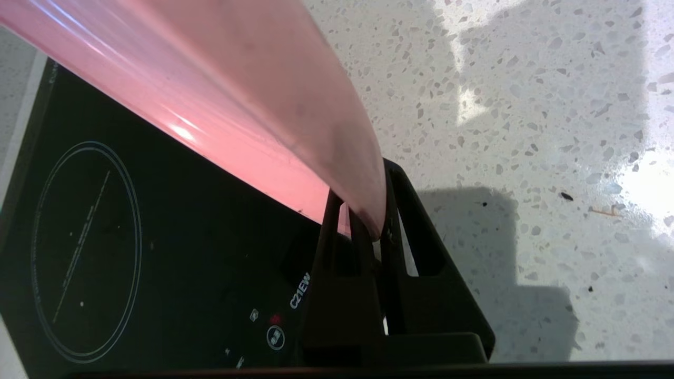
Say the depth of the surface at (78,345).
A: 288 mm
B: 428 mm
A: 288 mm
How distant is the surface at (78,345) from the surface at (91,311)?
A: 36 mm
B: 71 mm
C: 141 mm
A: 36 mm
is the surface at (536,355) nearer to camera compared to the surface at (91,311)
A: No
B: Yes
B: Yes
What depth would a depth sensor at the camera report for the surface at (97,316)?
A: 275 mm
B: 148 mm
C: 512 mm
D: 953 mm
A: 275 mm
From this vantage point, how far off is the surface at (106,276)?
A: 496 mm
B: 273 mm
C: 150 mm
B: 273 mm
Compute the depth of the surface at (60,331) in camera coordinates.
A: 154 mm
B: 307 mm
C: 612 mm
B: 307 mm
How much distance separates the camera from the surface at (81,342)?
A: 133 mm
B: 285 mm
B: 285 mm
